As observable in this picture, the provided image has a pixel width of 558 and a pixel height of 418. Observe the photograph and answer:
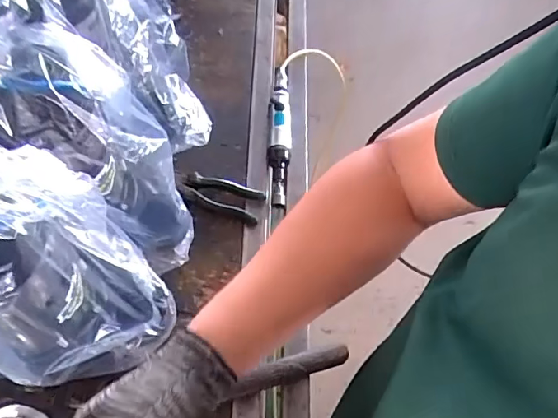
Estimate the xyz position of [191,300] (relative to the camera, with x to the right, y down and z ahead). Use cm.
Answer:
(-12.7, 13.2, 71.8)

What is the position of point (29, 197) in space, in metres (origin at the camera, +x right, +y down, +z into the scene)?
(-0.200, -0.010, 0.396)

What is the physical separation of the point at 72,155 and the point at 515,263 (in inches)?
15.76

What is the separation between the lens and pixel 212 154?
0.83 meters

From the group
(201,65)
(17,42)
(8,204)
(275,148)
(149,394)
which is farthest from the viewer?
(201,65)

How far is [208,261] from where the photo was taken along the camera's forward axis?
0.75m

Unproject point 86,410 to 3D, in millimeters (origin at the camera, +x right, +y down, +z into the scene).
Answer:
(-144, 150, 372)

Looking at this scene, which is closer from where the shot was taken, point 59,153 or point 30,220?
point 30,220

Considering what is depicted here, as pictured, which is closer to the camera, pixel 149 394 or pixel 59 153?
pixel 149 394

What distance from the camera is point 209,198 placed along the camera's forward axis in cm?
79.1

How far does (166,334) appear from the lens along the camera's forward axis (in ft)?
1.97

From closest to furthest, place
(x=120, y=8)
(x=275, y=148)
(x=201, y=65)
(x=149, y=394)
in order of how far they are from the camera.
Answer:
(x=149, y=394), (x=120, y=8), (x=275, y=148), (x=201, y=65)

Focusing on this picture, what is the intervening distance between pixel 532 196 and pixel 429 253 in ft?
1.25

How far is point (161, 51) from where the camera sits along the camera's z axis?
778 mm

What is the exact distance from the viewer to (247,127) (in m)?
0.90

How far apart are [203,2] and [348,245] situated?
808 mm

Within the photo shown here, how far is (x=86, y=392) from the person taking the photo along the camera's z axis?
0.64 meters

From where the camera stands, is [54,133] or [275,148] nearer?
[54,133]

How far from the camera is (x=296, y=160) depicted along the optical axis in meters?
0.83

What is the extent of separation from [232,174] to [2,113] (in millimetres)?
457

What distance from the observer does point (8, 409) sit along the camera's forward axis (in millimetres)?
599

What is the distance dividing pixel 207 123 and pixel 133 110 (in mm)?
203

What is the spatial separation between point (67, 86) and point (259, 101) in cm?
45.7
